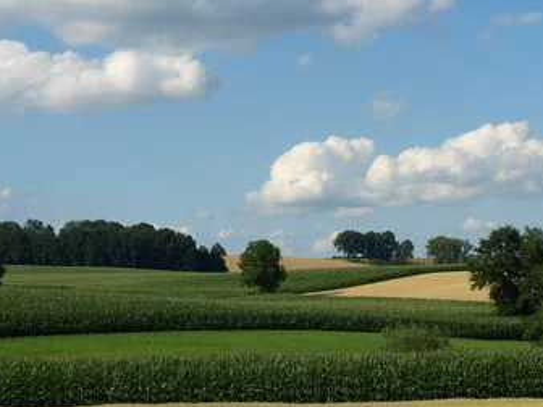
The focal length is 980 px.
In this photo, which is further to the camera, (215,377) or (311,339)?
(311,339)

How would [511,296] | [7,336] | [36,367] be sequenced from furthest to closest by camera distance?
[511,296] → [7,336] → [36,367]

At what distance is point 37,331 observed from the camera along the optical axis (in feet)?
197

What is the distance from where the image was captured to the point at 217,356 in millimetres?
40873

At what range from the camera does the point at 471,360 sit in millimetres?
40430

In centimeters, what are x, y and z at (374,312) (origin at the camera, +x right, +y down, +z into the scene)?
(728, 772, 6988)

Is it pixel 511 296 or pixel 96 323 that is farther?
pixel 511 296

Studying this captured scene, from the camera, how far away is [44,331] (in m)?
60.4

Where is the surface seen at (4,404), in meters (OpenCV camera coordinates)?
(-10.52, 7.91, 39.49)

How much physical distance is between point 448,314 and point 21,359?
39.9m

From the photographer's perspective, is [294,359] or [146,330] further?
[146,330]

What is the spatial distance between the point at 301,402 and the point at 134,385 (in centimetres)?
669

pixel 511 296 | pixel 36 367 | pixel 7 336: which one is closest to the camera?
pixel 36 367

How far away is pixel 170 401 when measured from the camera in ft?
132

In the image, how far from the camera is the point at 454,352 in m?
40.8

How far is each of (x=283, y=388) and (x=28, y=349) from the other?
19.5 metres

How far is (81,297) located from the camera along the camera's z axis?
68.3 metres

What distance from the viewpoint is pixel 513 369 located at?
40454 mm

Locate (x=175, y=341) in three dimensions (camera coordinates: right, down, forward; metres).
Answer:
(-5.50, 7.91, 56.99)

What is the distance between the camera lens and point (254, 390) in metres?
39.8

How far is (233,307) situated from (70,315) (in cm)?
1106

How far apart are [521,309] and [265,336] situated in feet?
80.0

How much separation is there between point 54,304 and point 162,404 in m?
26.9
